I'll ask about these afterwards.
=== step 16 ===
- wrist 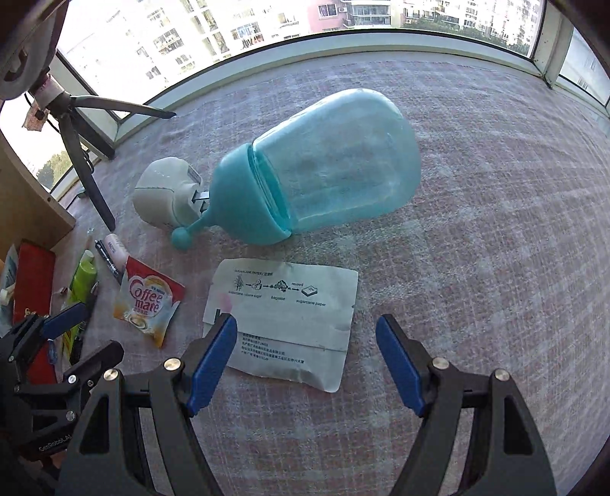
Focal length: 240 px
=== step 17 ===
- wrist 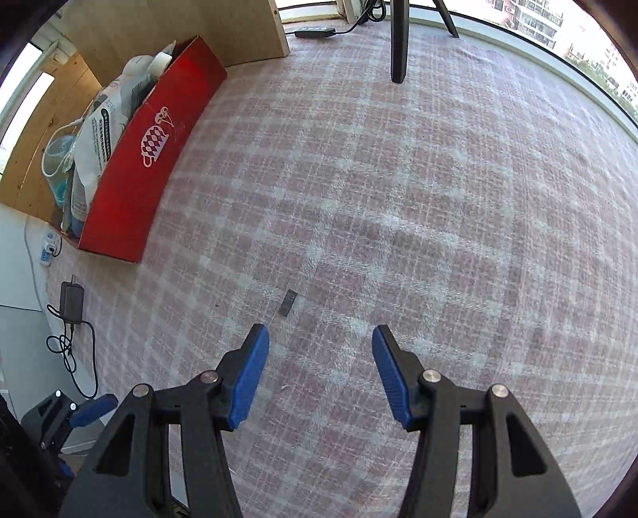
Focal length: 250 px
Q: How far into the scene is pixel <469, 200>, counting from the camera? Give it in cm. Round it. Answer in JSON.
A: {"value_cm": 16}
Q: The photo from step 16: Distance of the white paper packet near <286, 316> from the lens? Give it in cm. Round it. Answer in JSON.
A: {"value_cm": 13}
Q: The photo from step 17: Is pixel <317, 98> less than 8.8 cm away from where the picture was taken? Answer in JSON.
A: {"value": false}
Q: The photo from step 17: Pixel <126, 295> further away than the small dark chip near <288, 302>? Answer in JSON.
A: {"value": true}
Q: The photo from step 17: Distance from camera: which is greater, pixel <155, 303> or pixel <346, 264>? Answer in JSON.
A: {"value": "pixel <155, 303>"}
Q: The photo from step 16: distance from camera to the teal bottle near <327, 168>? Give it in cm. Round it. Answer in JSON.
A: {"value_cm": 11}
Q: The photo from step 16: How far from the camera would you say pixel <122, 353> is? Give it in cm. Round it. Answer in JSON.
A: {"value_cm": 12}
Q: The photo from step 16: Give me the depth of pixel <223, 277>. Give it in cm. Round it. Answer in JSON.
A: {"value_cm": 16}
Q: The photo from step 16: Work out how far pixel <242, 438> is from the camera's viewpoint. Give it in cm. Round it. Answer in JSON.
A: {"value_cm": 12}
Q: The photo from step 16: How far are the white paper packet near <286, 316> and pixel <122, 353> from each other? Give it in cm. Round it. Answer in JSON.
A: {"value_cm": 12}
